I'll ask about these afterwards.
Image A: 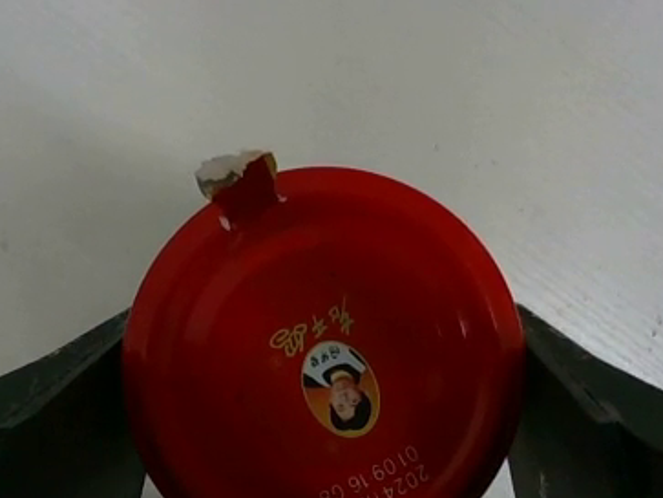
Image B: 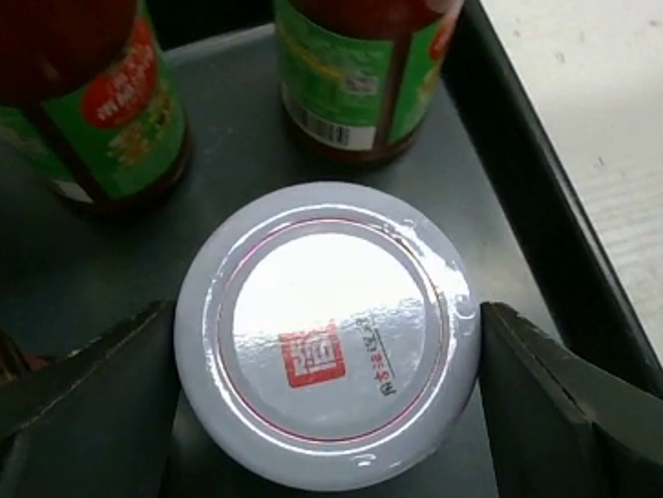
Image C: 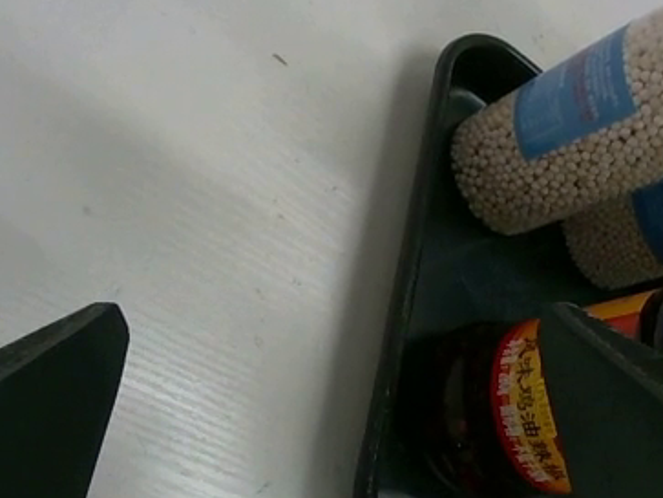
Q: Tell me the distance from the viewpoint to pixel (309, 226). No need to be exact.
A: Approximately 26 cm
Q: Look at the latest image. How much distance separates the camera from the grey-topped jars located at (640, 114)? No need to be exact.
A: Approximately 24 cm
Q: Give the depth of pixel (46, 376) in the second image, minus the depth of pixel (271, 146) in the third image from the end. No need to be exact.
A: -15 cm
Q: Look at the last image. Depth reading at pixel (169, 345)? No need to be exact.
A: Approximately 22 cm
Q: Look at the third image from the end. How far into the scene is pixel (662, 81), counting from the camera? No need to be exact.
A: Approximately 26 cm
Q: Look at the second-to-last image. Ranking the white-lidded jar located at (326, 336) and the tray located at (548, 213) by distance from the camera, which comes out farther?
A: The tray
